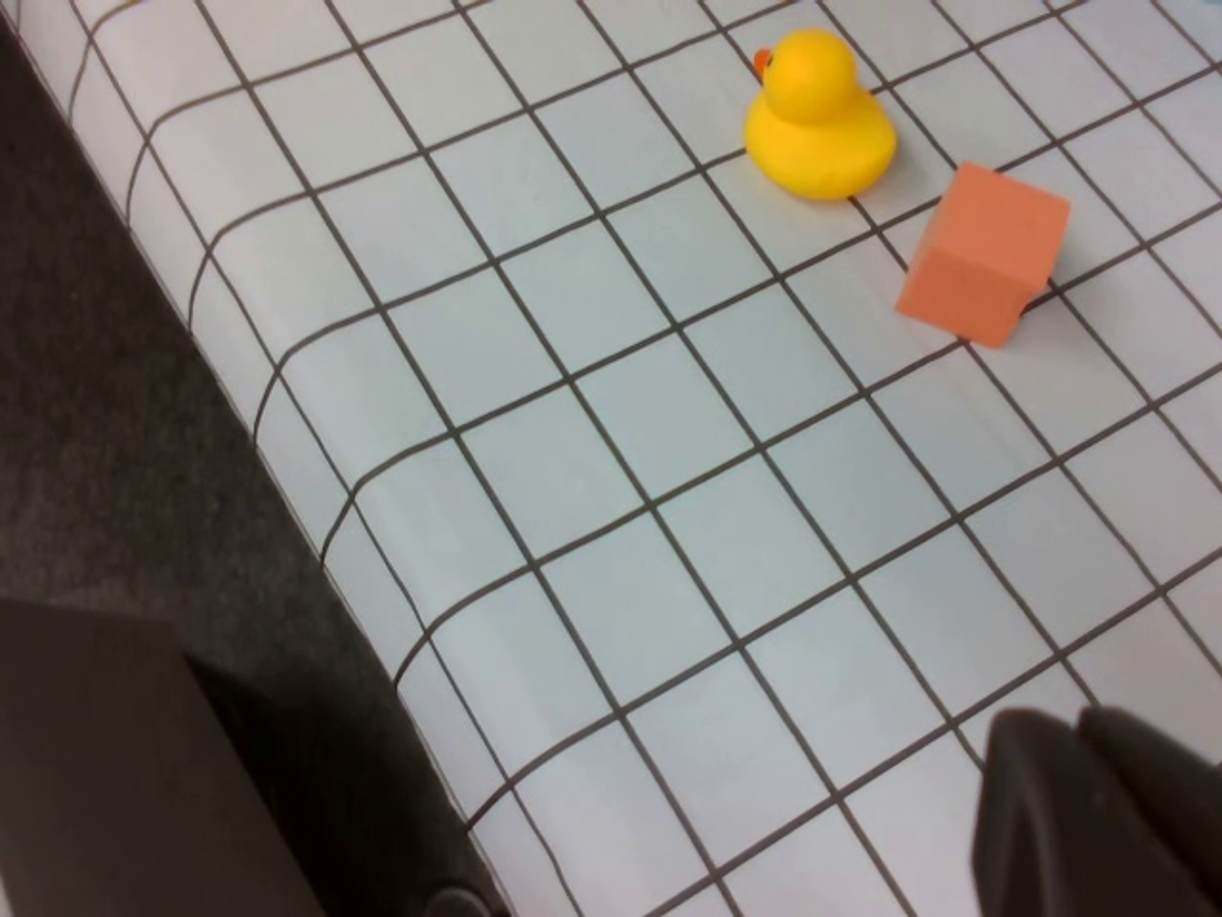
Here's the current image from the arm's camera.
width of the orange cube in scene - 3.8cm.
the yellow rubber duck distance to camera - 38.1cm.
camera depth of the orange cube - 35.0cm.
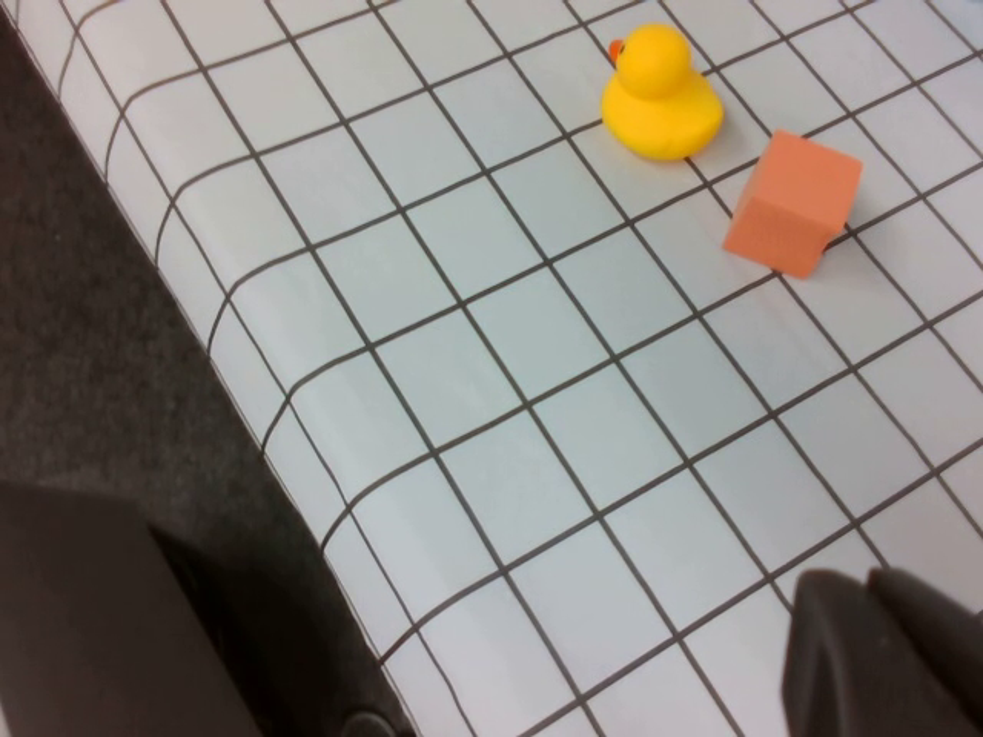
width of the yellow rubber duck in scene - 4.1cm.
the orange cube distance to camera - 35.2cm.
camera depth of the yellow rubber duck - 38.2cm.
